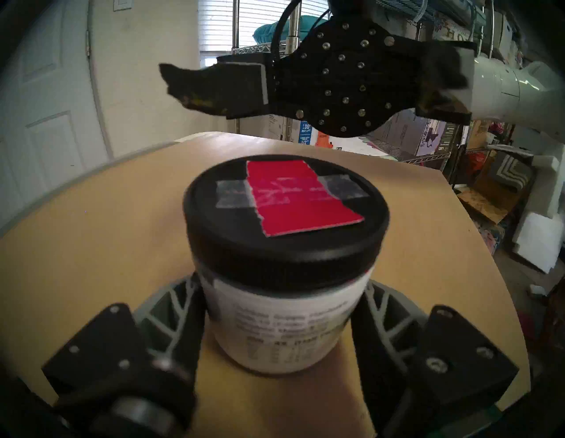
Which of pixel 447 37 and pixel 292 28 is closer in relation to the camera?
pixel 292 28

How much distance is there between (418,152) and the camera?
40.88 inches

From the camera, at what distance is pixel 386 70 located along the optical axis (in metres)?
0.124

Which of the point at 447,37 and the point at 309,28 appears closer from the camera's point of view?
the point at 309,28

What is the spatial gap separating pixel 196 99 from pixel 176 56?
0.924 metres

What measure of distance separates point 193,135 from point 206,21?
0.711 metres

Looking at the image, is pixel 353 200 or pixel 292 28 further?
pixel 292 28

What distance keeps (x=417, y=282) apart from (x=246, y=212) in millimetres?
146

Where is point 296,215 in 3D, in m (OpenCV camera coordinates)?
(0.005, -0.001, 0.066)

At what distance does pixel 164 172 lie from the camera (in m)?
0.266

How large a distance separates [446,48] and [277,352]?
0.561 feet

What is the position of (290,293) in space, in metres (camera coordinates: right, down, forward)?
(0.003, 0.021, 0.060)

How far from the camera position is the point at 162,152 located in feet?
1.071

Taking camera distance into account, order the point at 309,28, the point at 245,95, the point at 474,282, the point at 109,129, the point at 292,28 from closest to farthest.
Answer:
the point at 245,95 → the point at 474,282 → the point at 292,28 → the point at 309,28 → the point at 109,129

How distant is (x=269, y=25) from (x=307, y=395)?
0.947 meters

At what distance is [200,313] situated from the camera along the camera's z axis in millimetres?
89

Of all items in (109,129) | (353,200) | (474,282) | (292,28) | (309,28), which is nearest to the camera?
(353,200)

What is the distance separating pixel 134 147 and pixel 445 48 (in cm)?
103.8

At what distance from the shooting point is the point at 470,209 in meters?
1.461

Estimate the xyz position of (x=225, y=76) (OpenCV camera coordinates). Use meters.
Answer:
(-0.027, -0.068, 0.096)

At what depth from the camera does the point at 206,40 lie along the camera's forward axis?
782mm

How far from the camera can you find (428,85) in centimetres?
11.0

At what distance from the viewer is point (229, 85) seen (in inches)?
3.91
